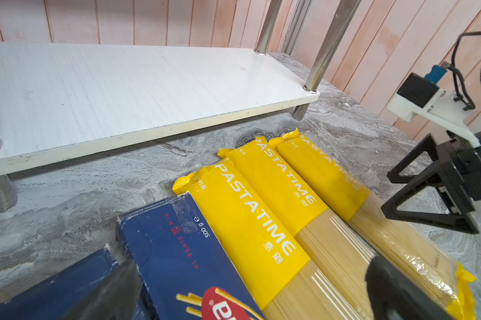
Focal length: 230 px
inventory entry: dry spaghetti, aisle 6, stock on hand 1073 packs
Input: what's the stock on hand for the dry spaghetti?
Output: 1073 packs
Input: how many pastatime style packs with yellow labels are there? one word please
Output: three
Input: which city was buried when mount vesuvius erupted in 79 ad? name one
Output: pompeii was buried by the eruption.
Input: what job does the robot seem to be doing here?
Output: it seems to be picking up or arranging packs of pasta by a shelf.
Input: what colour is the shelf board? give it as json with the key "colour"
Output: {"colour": "white"}
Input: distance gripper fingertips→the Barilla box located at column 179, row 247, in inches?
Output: 4.8 in
